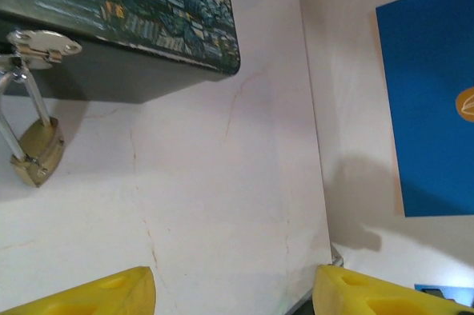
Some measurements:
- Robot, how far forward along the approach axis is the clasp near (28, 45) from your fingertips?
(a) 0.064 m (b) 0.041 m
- (b)
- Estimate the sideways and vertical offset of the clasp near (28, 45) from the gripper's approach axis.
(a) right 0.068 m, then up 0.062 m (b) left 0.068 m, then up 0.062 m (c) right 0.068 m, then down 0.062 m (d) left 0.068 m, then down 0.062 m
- (b)
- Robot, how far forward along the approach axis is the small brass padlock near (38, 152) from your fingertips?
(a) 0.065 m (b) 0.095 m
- (a)
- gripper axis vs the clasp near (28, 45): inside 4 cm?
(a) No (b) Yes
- (a)
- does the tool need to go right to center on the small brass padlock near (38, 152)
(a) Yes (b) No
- (b)
